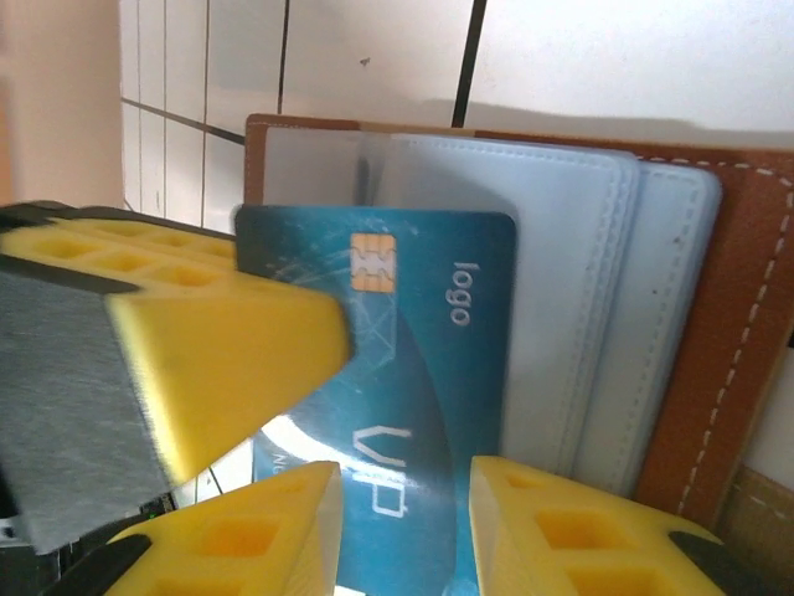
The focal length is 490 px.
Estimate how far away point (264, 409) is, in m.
0.090
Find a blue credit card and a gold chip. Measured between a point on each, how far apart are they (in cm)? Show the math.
Blue credit card: at (421, 373), depth ≈ 9.6 cm
Gold chip: at (370, 261), depth ≈ 9.3 cm
Gap across the image ≈ 2.4 cm
Depth gap = 9.6 − 9.3 = 0.3 cm
Total distance = √(gap across the image² + depth gap²) = √(2.4² + 0.3²) = 2.4 cm
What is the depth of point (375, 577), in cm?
10.8
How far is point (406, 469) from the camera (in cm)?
10.2
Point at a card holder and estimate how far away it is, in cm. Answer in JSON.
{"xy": [732, 323], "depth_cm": 6.3}
